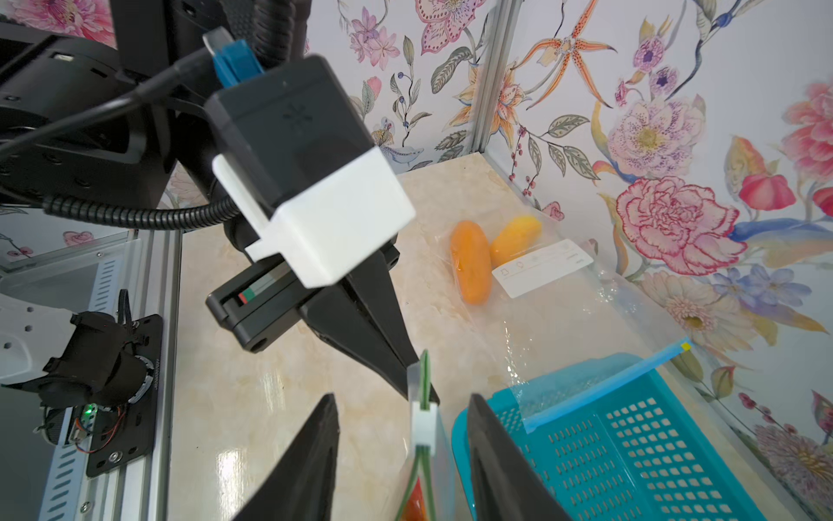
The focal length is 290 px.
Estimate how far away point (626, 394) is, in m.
0.372
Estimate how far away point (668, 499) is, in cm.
33.9
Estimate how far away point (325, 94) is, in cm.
6.6
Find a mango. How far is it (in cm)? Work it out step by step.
Location: (470, 243)
Edges: (466, 220), (475, 305)
Size in pixels = sqrt((475 - 466)^2 + (305 - 220)^2) = 85 px
True size ≈ 14.4 cm
Distance = focal length * true size / size in pixels = 290 * 14.4 / 85 = 49.1 cm
